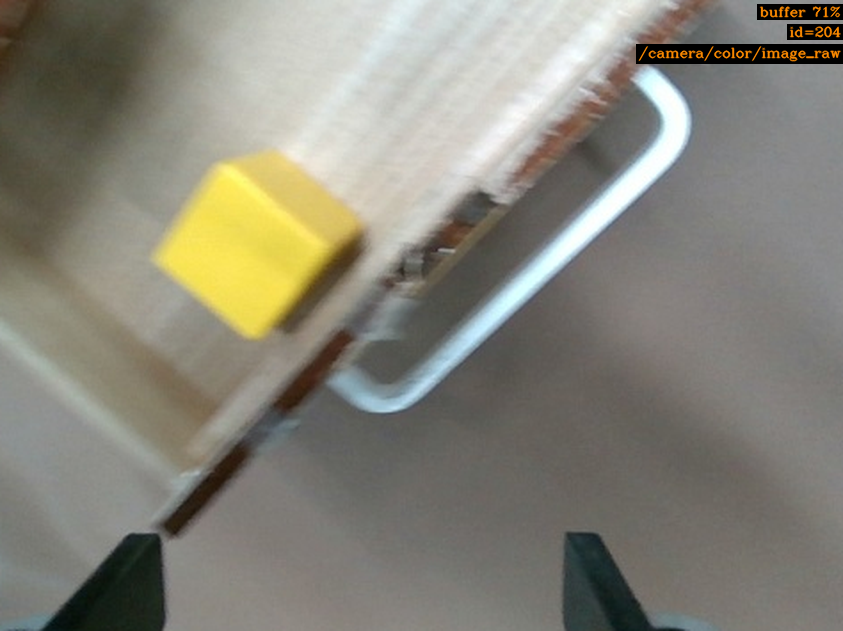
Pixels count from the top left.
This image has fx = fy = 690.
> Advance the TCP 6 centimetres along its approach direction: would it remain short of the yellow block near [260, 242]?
Yes.
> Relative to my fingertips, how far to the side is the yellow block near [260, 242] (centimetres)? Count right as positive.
-4.1
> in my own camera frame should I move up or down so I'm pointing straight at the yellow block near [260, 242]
up
